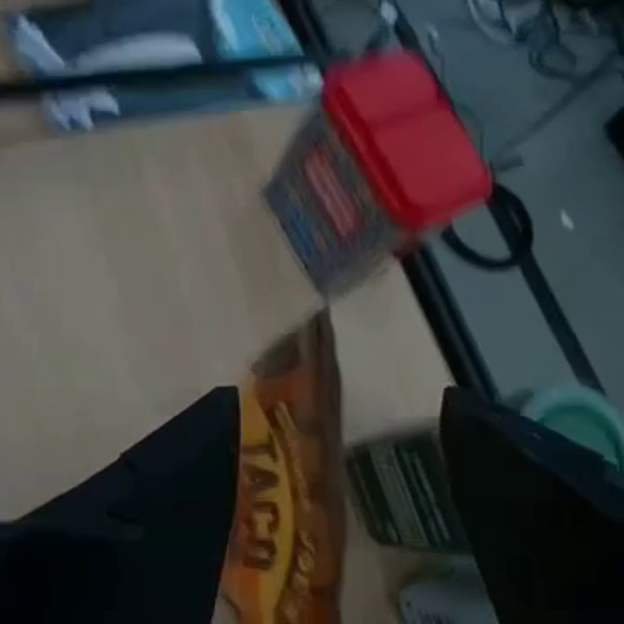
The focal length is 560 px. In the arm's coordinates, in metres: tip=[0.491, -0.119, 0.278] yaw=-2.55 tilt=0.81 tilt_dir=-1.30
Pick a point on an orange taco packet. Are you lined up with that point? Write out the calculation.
Orange taco packet: at (281, 486)
Spot straight below the gripper: (324, 421)
Offset right in the picture ~ -0.003 m
Offset up in the picture ~ -0.012 m
Picture right, in the arm's axes = (cos(yaw), sin(yaw)) = (cos(-2.55), sin(-2.55)) = (-0.830, -0.558)
Picture up, in the arm's axes = (-sin(yaw), cos(yaw)) = (0.558, -0.830)
Move = offset right * picture right + offset up * picture up = -0.003 * (-0.830, -0.558) + (-0.012) * (0.558, -0.830) = (-0.004, 0.012) m
Target = tip + move = (0.491, -0.119) + (-0.004, 0.012) = (0.487, -0.107) m
Distance to move = sqrt((-0.004)**2 + 0.012**2) = 0.013 m
Lined up (within 0.02 m)? 0.013 < 0.02, so yes
